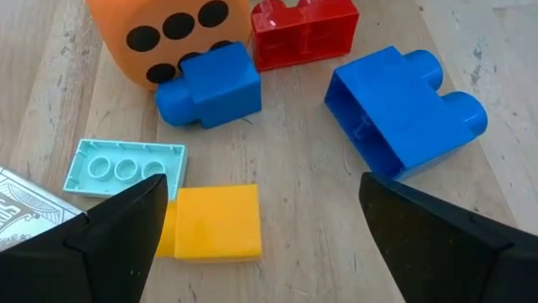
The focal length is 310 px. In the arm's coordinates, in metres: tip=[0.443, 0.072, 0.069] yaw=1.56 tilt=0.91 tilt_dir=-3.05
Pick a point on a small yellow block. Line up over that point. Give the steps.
Small yellow block: at (217, 213)
Where the gripper would land: (267, 228)
Gap right in the image ≈ -0.021 m
Gap up in the image ≈ 0.000 m
Image right, in the arm's axes = (cos(yaw), sin(yaw)) = (cos(1.56), sin(1.56)) = (0.011, 1.000)
Image up, in the arm's axes = (-sin(yaw), cos(yaw)) = (-1.000, 0.011)
Move = gap right × image right + gap up × image up = -0.021 × (0.011, 1.000) + 0.000 × (-1.000, 0.011) = (0.000, -0.021) m
New position = tip + move = (0.443, 0.072) + (0.000, -0.021) = (0.443, 0.051) m
Length of the move = √(0.000² + (-0.021)²) = 0.021 m
Lined up to begin with (within 0.02 m)? 0.021 ≥ 0.02, so no
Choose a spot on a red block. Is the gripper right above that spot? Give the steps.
Red block: at (304, 34)
Where the gripper would land: (267, 228)
Gap right in the image ≈ 0.029 m
Gap up in the image ≈ 0.108 m
Image right, in the arm's axes = (cos(yaw), sin(yaw)) = (cos(1.56), sin(1.56)) = (0.011, 1.000)
Image up, in the arm's axes = (-sin(yaw), cos(yaw)) = (-1.000, 0.011)
Move = gap right × image right + gap up × image up = 0.029 × (0.011, 1.000) + 0.108 × (-1.000, 0.011) = (-0.108, 0.030) m
New position = tip + move = (0.443, 0.072) + (-0.108, 0.030) = (0.335, 0.102) m
Length of the move = √((-0.108)² + 0.030²) = 0.112 m
Lined up (within 0.02 m)? 0.112 ≥ 0.02, so no
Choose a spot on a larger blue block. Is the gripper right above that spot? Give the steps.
Larger blue block: at (407, 125)
Where the gripper would land: (267, 228)
Gap right in the image ≈ 0.070 m
Gap up in the image ≈ 0.040 m
Image right, in the arm's axes = (cos(yaw), sin(yaw)) = (cos(1.56), sin(1.56)) = (0.011, 1.000)
Image up, in the arm's axes = (-sin(yaw), cos(yaw)) = (-1.000, 0.011)
Move = gap right × image right + gap up × image up = 0.070 × (0.011, 1.000) + 0.040 × (-1.000, 0.011) = (-0.039, 0.070) m
New position = tip + move = (0.443, 0.072) + (-0.039, 0.070) = (0.404, 0.142) m
Length of the move = √((-0.039)² + 0.070²) = 0.080 m
Lined up (within 0.02 m)? 0.080 ≥ 0.02, so no
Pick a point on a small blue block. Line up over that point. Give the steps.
Small blue block: at (112, 164)
Where the gripper would land: (267, 228)
Gap right in the image ≈ -0.085 m
Gap up in the image ≈ 0.034 m
Image right, in the arm's axes = (cos(yaw), sin(yaw)) = (cos(1.56), sin(1.56)) = (0.011, 1.000)
Image up, in the arm's axes = (-sin(yaw), cos(yaw)) = (-1.000, 0.011)
Move = gap right × image right + gap up × image up = -0.085 × (0.011, 1.000) + 0.034 × (-1.000, 0.011) = (-0.035, -0.085) m
New position = tip + move = (0.443, 0.072) + (-0.035, -0.085) = (0.408, -0.013) m
Length of the move = √((-0.035)² + (-0.085)²) = 0.092 m
Lined up to begin with (within 0.02 m)? 0.092 ≥ 0.02, so no
